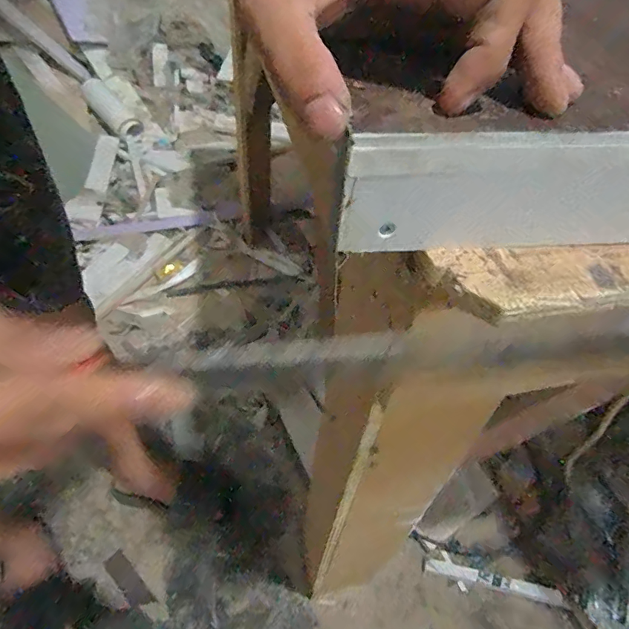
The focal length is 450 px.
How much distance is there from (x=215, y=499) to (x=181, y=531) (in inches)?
3.41

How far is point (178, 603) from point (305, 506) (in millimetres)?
291

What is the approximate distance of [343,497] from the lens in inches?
17.57

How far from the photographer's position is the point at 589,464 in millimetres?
923

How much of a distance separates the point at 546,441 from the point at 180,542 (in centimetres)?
77.9

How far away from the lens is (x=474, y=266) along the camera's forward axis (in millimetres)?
205

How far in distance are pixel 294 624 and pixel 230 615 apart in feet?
0.384

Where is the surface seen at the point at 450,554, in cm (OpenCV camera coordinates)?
(26.2, 46.4, 86.5)

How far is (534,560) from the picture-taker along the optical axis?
85.9 centimetres

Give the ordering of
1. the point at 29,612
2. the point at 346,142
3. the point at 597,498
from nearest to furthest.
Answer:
the point at 346,142 < the point at 29,612 < the point at 597,498

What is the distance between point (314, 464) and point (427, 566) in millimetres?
300

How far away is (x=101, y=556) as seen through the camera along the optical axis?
84.9cm

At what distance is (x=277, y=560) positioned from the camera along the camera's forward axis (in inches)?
34.29

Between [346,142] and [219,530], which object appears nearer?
[346,142]

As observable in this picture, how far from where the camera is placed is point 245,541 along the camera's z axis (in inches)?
34.87

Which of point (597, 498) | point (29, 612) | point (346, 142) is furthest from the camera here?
point (597, 498)

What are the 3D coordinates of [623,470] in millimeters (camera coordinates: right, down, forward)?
(631, 318, 913)

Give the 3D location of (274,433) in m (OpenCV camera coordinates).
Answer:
(-0.093, 0.275, 1.036)

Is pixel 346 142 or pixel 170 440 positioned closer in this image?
pixel 346 142

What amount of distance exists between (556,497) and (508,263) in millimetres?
897

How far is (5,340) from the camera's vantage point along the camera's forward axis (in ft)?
0.537

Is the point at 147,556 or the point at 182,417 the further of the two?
the point at 182,417

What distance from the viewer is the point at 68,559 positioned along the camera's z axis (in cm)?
86.2
